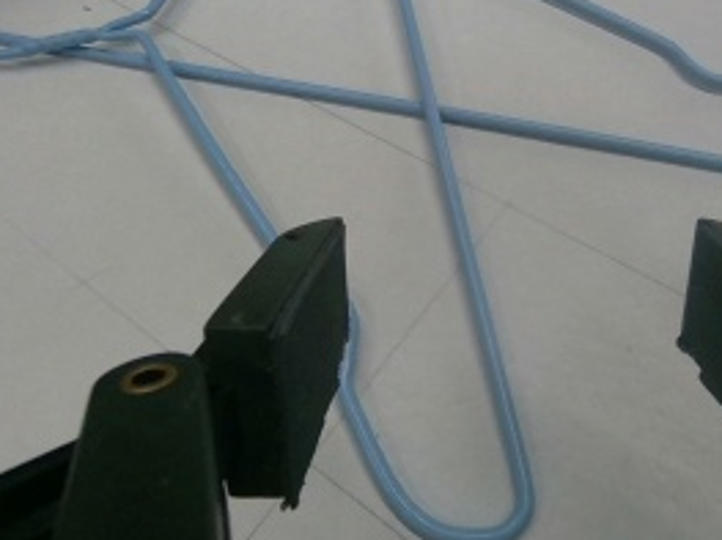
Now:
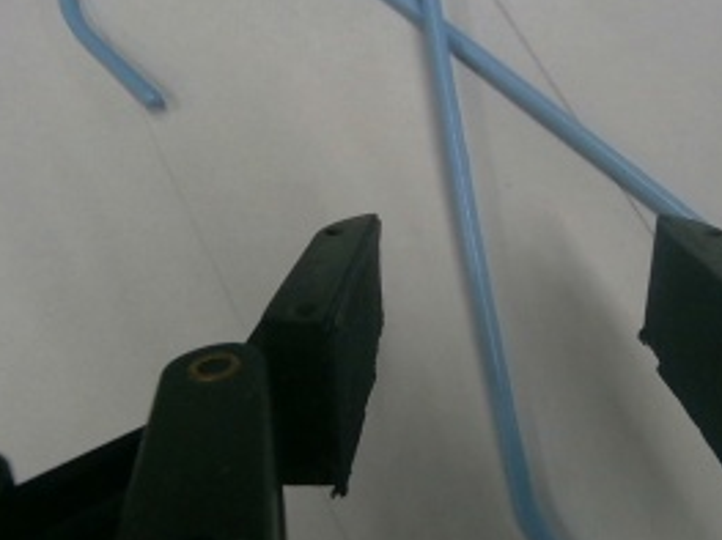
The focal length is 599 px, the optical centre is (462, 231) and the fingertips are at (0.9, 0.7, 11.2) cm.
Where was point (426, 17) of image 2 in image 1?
[153, 62]
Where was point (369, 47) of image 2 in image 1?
[118, 90]
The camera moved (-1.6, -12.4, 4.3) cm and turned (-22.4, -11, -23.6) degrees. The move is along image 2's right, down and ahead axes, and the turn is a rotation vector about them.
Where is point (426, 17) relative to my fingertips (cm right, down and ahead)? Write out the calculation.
Same point in image 1: (153, 62)
Lens distortion: small
Without the rotation = (153, 62) rotated by (22.4, 11, 23.6) degrees = (387, -326)
Shift in y = -326 - 17 = -343 px
Pixels from centre = -326 - 231 = -557 px
Depth = (focal length × move down - pixels from centre × move ahead) / shift = (599 × (-12.4) - (-557) × 4.3) / (-343) = (-7427.6 - (-2395.1)) / (-343) = -5032.5 / (-343) = 14.7 cm
Right of the camera = (x - centre x) × depth / focal length = (426 - 462) × 14.7 / 599 = -0.9 cm
Down from the camera = (y - centre y) × depth / focal length = (17 - 231) × 14.7 / 599 = -5.3 cm
Offset = (right, down, depth) - fingertips = (-0.9, -5.3, 14.7) - (0.9, 0.7, 11.2) = (-1.8, -6.0, 3.5) cm
Between the fingers? no
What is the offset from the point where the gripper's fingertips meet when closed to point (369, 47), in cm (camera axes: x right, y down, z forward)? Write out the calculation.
Same point in image 1: (118, 90)
Lens distortion: small
Without the rotation = (118, 90) rotated by (22.4, 11, 23.6) degrees = (342, -300)
Shift in y = -300 - 47 = -347 px
Pixels from centre = -300 - 231 = -531 px
Depth = (focal length × move down - pixels from centre × move ahead) / shift = (599 × (-12.4) - (-531) × 4.3) / (-347) = (-7427.6 - (-2283.3)) / (-347) = -5144.3 / (-347) = 14.8 cm
Right of the camera = (x - centre x) × depth / focal length = (369 - 462) × 14.8 / 599 = -2.3 cm
Down from the camera = (y - centre y) × depth / focal length = (47 - 231) × 14.8 / 599 = -4.5 cm
Offset = (right, down, depth) - fingertips = (-2.3, -4.5, 14.8) - (0.9, 0.7, 11.2) = (-3.2, -5.2, 3.6) cm
Between the fingers? no
